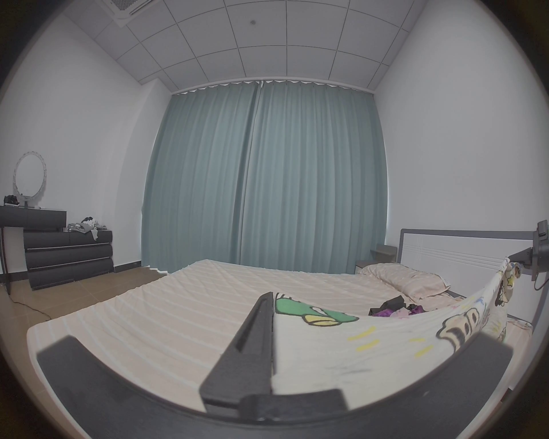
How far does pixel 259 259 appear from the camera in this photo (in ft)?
5.27

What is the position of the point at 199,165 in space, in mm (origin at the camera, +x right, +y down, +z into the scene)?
(-937, -679, 1694)

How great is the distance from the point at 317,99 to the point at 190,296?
98.37 inches

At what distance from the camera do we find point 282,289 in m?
0.88

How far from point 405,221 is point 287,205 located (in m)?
1.28

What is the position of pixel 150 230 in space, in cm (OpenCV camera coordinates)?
(-174.9, 15.4, 172.0)

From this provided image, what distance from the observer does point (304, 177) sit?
63.41 inches

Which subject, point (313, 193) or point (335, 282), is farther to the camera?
point (313, 193)

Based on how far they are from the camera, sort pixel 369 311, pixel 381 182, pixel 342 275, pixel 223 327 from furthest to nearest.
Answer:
pixel 381 182, pixel 342 275, pixel 369 311, pixel 223 327

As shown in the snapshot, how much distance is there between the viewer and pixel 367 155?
158.0 centimetres

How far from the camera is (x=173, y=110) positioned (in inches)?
70.60

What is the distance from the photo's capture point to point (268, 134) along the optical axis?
1.65 m

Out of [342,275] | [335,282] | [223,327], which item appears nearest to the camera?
[223,327]

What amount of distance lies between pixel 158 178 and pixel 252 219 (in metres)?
1.52

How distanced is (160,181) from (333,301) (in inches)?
93.97

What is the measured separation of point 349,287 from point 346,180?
46.31 inches

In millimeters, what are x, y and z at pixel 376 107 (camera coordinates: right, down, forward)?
(1529, -1671, 1585)

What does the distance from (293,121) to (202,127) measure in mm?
1222

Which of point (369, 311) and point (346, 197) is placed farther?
point (346, 197)

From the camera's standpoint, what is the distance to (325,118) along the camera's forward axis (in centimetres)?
162.3

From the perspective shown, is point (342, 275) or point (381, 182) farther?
point (381, 182)

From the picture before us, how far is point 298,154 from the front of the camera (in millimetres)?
1623

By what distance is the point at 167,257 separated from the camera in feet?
5.54
